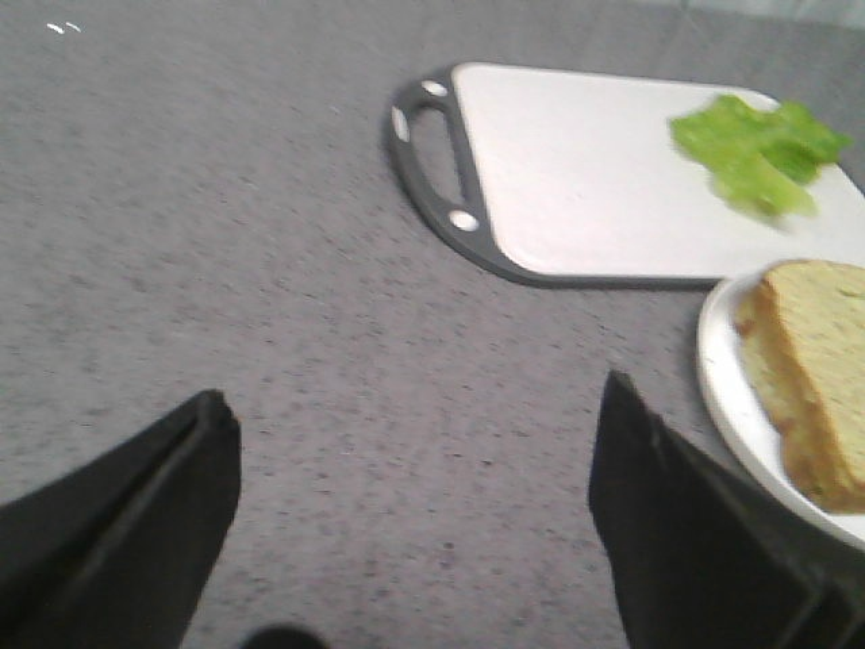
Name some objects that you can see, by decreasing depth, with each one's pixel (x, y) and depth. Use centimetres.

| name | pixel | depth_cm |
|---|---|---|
| green lettuce | [760, 161] | 47.1 |
| white cutting board | [581, 175] | 45.5 |
| bread slice | [802, 329] | 35.0 |
| white plate | [733, 406] | 34.6 |

